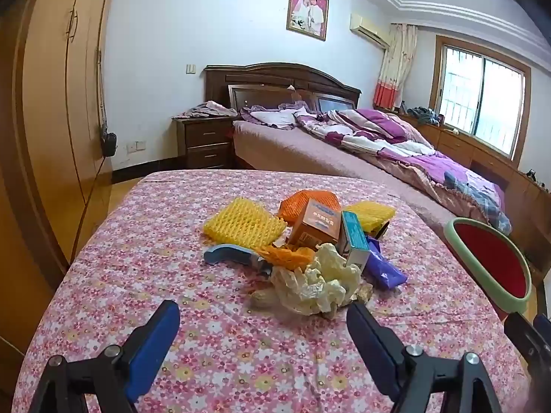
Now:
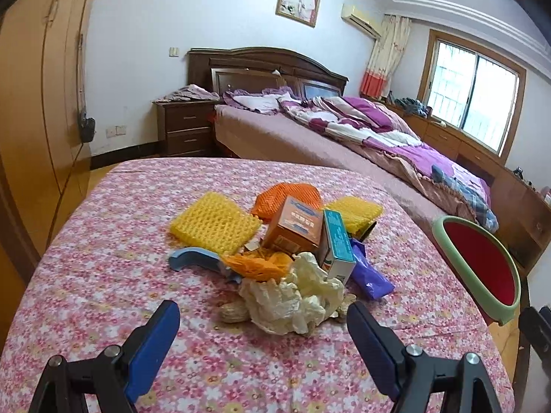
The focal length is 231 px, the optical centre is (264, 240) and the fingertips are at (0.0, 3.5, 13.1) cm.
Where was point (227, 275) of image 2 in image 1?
[258, 267]
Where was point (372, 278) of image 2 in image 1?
[386, 269]
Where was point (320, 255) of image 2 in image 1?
[340, 248]
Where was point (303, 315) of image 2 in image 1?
[326, 295]
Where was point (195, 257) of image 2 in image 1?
[229, 252]
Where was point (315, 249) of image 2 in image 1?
[335, 243]
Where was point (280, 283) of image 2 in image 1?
[306, 270]
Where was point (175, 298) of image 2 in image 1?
[211, 288]
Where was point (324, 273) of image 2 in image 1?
[343, 260]
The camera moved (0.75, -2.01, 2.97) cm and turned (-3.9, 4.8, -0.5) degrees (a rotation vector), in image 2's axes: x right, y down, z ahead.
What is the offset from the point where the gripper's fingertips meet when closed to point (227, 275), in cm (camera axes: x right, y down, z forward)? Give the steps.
Same point in image 1: (258, 267)
Lens distortion: small
Without the rotation = (258, 267) rotated by (3.9, -4.8, 0.5) degrees = (238, 251)
Disparity in y = 251 - 275 = -24 px
Pixels from centre = 251 - 240 = 11 px
Depth = (focal length * move down - pixels from centre * move ahead) / disparity = (231 * (-2.01) - 11 * 2.97) / (-24) = (-464.31 - 32.67) / (-24) = -496.98 / (-24) = 20.7 cm
Right of the camera = (x - centre x) * depth / focal length = (227 - 264) * 20.7 / 231 = -3.3 cm
Down from the camera = (y - centre y) * depth / focal length = (275 - 240) * 20.7 / 231 = 3.1 cm
Offset = (right, down, depth) - fingertips = (-3.3, 3.1, 20.7) - (0.0, 3.5, 13.1) = (-3.3, -0.4, 7.6) cm
Between the fingers? no
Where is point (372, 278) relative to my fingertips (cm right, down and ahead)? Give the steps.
Same point in image 1: (386, 269)
Lens distortion: large, but it has little effect on this depth
Without the rotation = (386, 269) rotated by (3.9, -4.8, 0.5) degrees = (361, 253)
Disparity in y = 253 - 278 = -25 px
Pixels from centre = 253 - 240 = 13 px
Depth = (focal length * move down - pixels from centre * move ahead) / disparity = (231 * (-2.01) - 13 * 2.97) / (-25) = (-464.31 - 38.61) / (-25) = -502.92 / (-25) = 20.1 cm
Right of the camera ~ 10.2 cm
Down from the camera ~ 3.6 cm
Offset = (right, down, depth) - fingertips = (10.2, 3.6, 20.1) - (0.0, 3.5, 13.1) = (10.2, 0.1, 7.0) cm
Between the fingers? no
